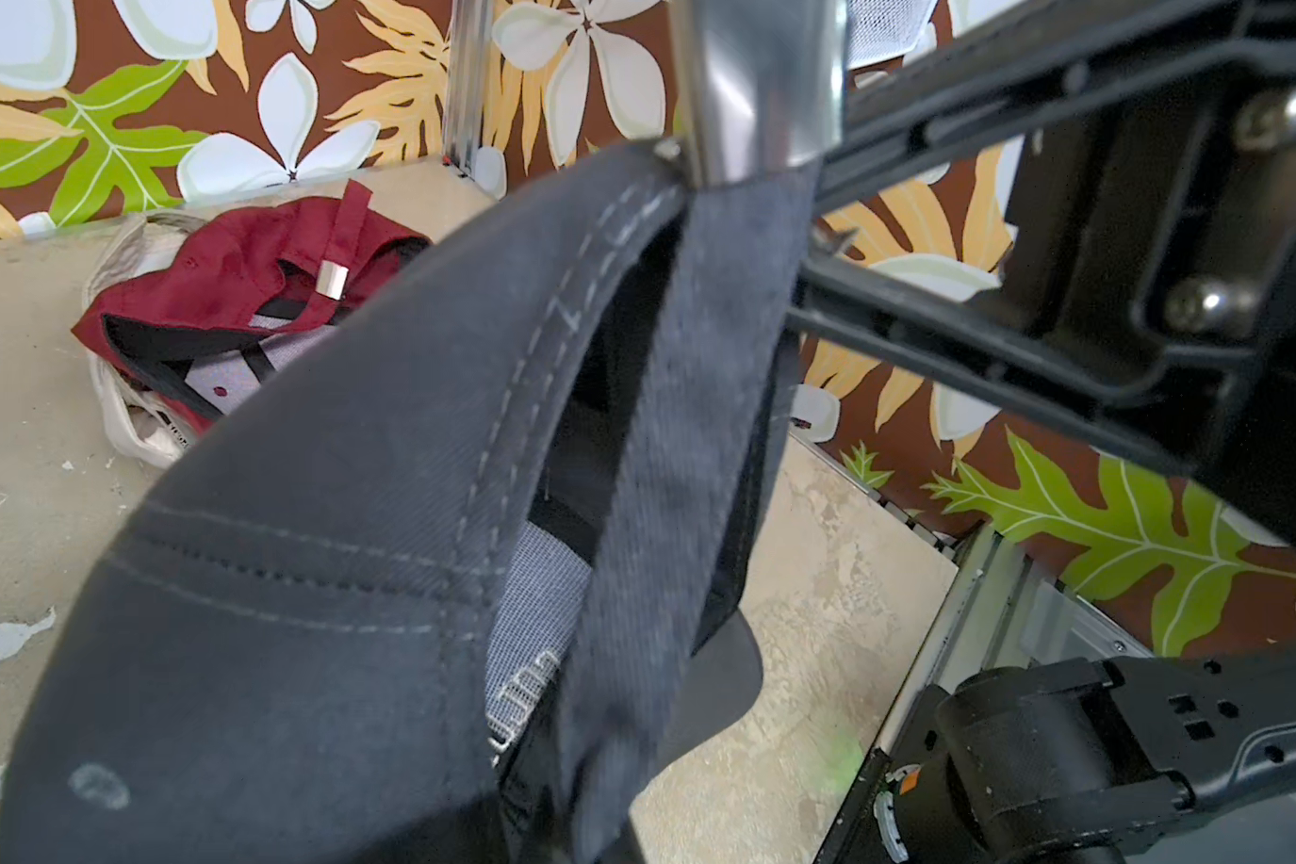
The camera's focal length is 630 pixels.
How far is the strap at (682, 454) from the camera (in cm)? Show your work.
Real size ≈ 7.8 cm
Edge pixels: (572, 845), (760, 178)
Size in pixels = √((760 − 572)² + (845 − 178)²) = 693 px
Distance = focal length × real size ÷ size in pixels = 630 × 7.8 ÷ 693 = 7.1 cm
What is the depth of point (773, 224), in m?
0.076
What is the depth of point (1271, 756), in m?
0.259
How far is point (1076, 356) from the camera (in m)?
0.094
